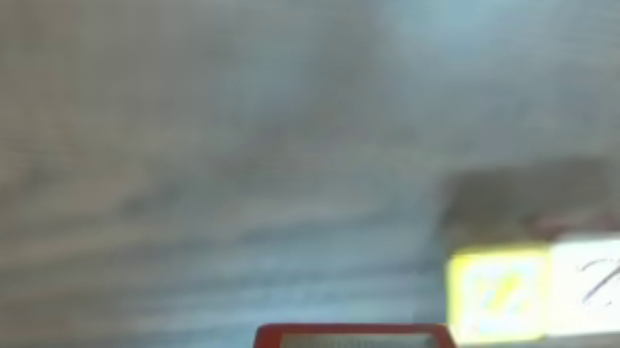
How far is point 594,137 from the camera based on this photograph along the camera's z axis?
0.218 meters

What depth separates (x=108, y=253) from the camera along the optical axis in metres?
0.239

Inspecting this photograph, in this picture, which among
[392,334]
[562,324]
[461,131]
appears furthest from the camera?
[461,131]

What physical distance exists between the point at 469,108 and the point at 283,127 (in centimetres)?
6.1

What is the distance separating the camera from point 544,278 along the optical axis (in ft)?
0.649

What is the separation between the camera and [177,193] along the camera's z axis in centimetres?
23.2

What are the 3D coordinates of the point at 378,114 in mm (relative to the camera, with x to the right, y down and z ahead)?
(23, -19, 221)

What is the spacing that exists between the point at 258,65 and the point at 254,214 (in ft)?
0.163

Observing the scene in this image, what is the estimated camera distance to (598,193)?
0.221 m

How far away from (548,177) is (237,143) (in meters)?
0.104

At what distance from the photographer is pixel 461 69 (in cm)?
21.6

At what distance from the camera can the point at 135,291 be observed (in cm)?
24.1

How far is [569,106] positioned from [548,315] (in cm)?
6.8

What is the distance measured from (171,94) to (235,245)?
5.5 cm

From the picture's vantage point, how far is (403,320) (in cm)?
23.6

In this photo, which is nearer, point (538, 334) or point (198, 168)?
point (538, 334)

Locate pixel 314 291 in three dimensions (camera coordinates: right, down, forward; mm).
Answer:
(2, 41, 236)

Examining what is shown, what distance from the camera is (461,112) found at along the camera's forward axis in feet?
0.719

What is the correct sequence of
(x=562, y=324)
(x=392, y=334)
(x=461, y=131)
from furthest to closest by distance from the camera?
(x=461, y=131) → (x=562, y=324) → (x=392, y=334)

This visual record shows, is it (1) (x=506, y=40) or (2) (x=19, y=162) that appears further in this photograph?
(2) (x=19, y=162)

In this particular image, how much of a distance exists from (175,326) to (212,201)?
4.9 cm

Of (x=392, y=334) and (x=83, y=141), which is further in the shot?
(x=83, y=141)

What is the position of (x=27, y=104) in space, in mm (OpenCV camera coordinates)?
(-92, -22, 229)
